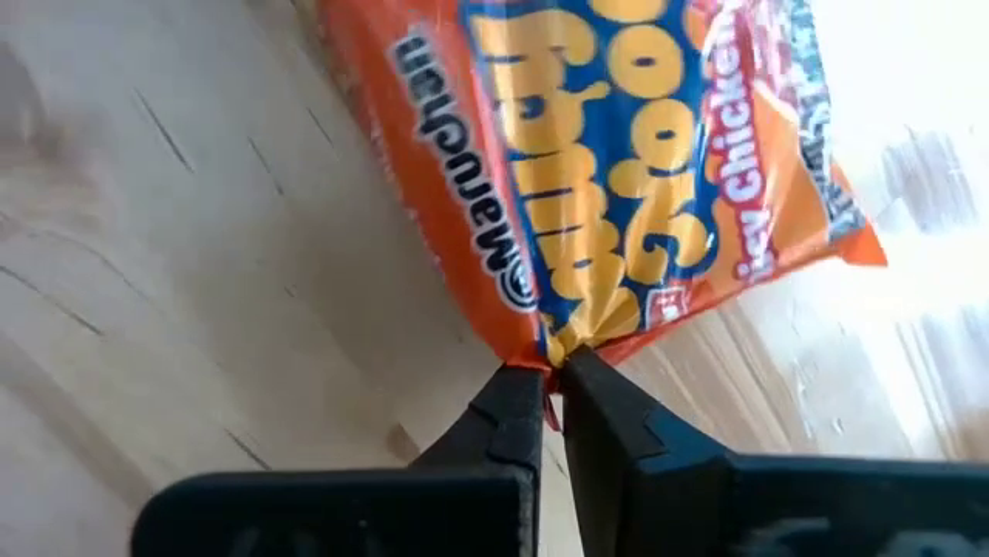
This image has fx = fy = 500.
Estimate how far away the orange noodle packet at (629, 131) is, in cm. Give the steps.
Actual size ≈ 9.3 cm
Endpoints: (403, 200), (825, 72)
Size in pixels = √((825 − 403)² + (200 − 72)²) = 441 px
Depth = focal length × actual size ÷ size in pixels = 500 × 9.3 ÷ 441 = 10.5 cm
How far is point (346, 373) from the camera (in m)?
0.113
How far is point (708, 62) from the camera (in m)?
0.099
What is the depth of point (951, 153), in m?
0.184
